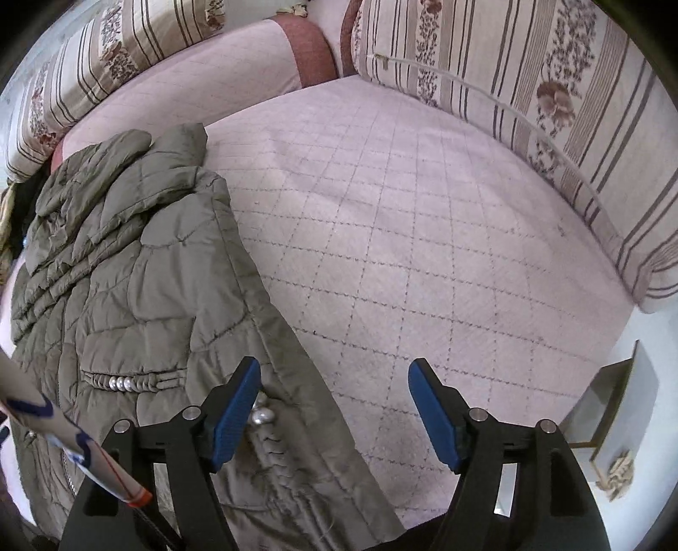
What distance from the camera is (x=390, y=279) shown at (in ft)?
0.612

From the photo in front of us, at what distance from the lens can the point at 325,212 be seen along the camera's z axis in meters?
0.229

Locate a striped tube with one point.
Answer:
(71, 441)

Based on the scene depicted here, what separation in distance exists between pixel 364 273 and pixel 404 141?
0.194m

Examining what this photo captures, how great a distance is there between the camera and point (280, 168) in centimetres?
27.0

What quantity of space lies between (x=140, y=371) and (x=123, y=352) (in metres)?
0.029

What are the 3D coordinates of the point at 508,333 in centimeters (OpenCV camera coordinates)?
(12.3, 2.9, 15.2)

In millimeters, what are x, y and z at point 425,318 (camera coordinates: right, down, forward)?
(62, 18, 168)

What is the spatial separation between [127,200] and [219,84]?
400 mm

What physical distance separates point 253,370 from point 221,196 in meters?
0.189

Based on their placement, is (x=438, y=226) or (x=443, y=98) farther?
(x=443, y=98)

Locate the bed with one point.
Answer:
(423, 237)

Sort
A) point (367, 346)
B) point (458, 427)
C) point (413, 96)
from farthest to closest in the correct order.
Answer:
point (413, 96)
point (367, 346)
point (458, 427)

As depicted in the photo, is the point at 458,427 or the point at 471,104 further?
the point at 471,104

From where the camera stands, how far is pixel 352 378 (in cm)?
15.6

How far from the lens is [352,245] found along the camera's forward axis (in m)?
0.207

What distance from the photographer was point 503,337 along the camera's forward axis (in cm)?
15.1

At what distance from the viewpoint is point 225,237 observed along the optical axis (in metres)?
0.184

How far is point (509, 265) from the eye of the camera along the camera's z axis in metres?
0.179
